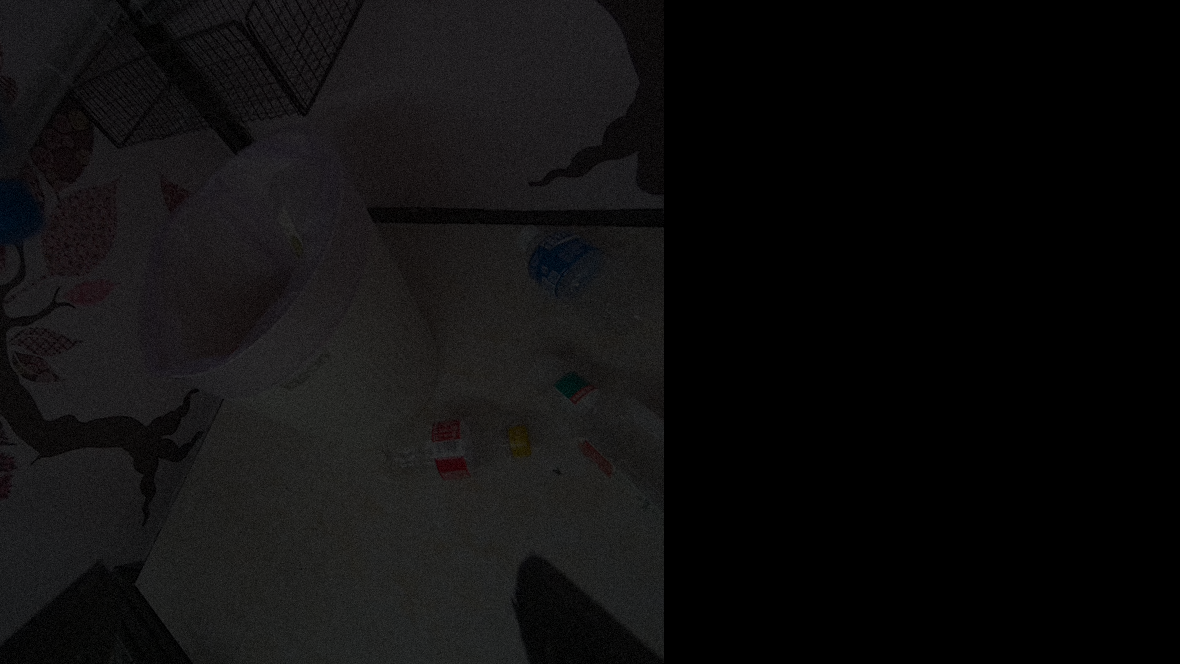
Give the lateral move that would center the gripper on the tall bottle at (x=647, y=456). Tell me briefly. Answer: Something like 12.7 inches to the right.
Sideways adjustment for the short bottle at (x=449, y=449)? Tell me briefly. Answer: Something like 5.8 inches to the right.
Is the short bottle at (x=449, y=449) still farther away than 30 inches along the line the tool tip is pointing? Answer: No.
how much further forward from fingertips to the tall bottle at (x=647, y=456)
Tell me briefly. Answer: Something like 9.5 inches.
